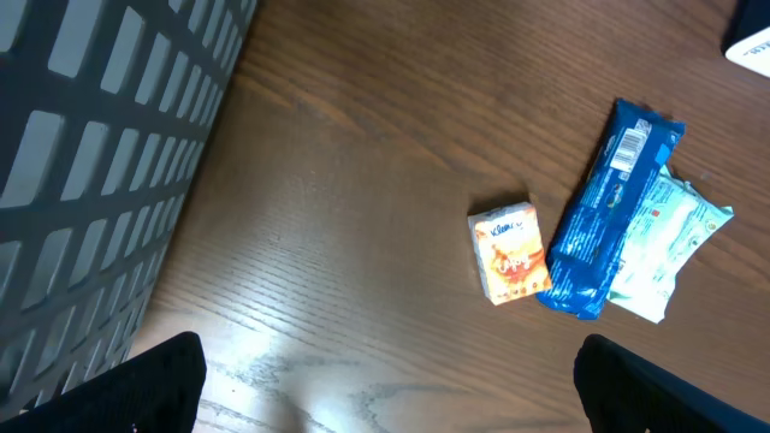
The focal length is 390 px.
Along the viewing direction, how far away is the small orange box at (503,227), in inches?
12.3 in
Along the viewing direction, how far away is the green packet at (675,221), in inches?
12.8 in
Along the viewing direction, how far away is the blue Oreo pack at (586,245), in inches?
13.0 in
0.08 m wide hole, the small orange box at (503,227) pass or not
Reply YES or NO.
YES
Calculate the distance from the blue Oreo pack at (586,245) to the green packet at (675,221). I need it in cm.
7.7 cm
